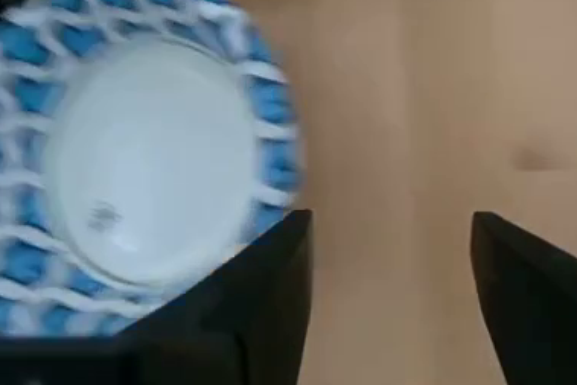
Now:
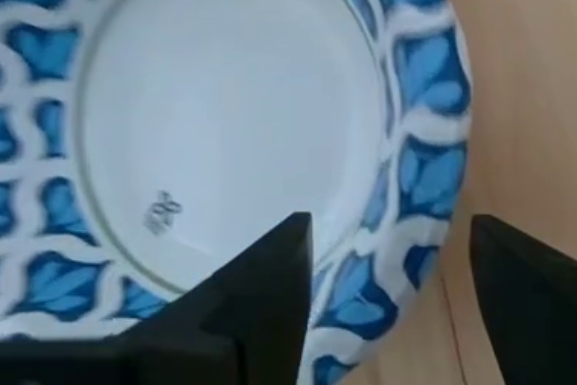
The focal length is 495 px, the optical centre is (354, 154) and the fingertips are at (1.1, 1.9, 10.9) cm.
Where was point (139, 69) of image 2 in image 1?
[102, 116]
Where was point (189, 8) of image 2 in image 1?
[145, 80]
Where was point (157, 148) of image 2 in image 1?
[107, 173]
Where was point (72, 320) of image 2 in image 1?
[30, 286]
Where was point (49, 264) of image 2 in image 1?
[16, 246]
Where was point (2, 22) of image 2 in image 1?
[6, 74]
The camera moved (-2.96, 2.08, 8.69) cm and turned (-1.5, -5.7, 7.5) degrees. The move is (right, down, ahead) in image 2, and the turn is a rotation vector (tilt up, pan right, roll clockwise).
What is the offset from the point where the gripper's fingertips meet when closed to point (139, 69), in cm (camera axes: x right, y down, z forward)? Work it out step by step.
Match in image 1: (102, 116)
Lens distortion: small
Without the rotation = (102, 116) rotated by (1.5, 5.7, -7.5) degrees = (157, 134)
Disparity in y = 134 - 69 = 65 px
Pixels from centre = 134 - 154 = -20 px
Depth = (focal length * move down - pixels from centre * move ahead) / disparity = (495 * 2.08 - (-20) * 8.69) / 65 = (1029.6 - (-173.8)) / 65 = 1203.4 / 65 = 18.5 cm
Right of the camera = (x - centre x) * depth / focal length = (139 - 354) * 18.5 / 495 = -8.0 cm
Down from the camera = (y - centre y) * depth / focal length = (69 - 154) * 18.5 / 495 = -3.2 cm
Offset = (right, down, depth) - fingertips = (-8.0, -3.2, 18.5) - (1.1, 1.9, 10.9) = (-9.1, -5.1, 7.6) cm
Between the fingers? no
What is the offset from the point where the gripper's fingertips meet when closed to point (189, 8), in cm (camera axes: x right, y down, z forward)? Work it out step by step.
Match in image 1: (145, 80)
Lens distortion: small
Without the rotation = (145, 80) rotated by (1.5, 5.7, -7.5) degrees = (192, 94)
Disparity in y = 94 - 8 = 86 px
Pixels from centre = 94 - 154 = -60 px
Depth = (focal length * move down - pixels from centre * move ahead) / disparity = (495 * 2.08 - (-60) * 8.69) / 86 = (1029.6 - (-521.4)) / 86 = 1551 / 86 = 18.0 cm
Right of the camera = (x - centre x) * depth / focal length = (189 - 354) * 18.0 / 495 = -6.0 cm
Down from the camera = (y - centre y) * depth / focal length = (8 - 154) * 18.0 / 495 = -5.3 cm
Offset = (right, down, depth) - fingertips = (-6.0, -5.3, 18.0) - (1.1, 1.9, 10.9) = (-7.1, -7.2, 7.1) cm
Between the fingers? no
